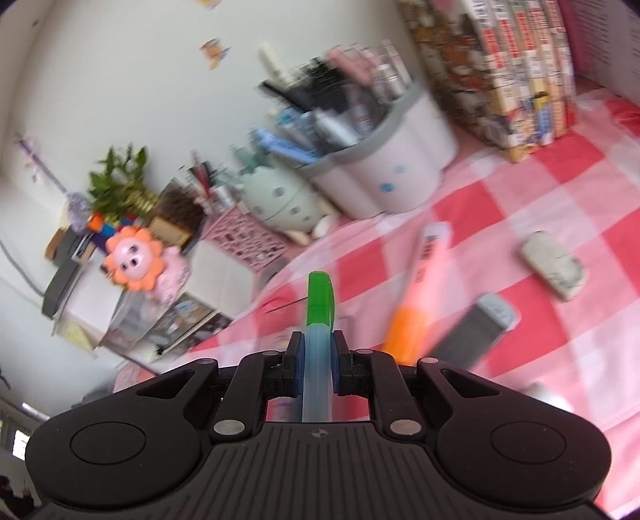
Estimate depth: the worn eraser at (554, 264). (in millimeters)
142mm.
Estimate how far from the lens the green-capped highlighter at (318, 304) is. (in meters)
0.157m.
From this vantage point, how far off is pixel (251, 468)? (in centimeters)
4.4cm.
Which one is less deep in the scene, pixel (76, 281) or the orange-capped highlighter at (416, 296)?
The orange-capped highlighter at (416, 296).
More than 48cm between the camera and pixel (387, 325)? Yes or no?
No.
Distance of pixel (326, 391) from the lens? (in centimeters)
11.9cm.
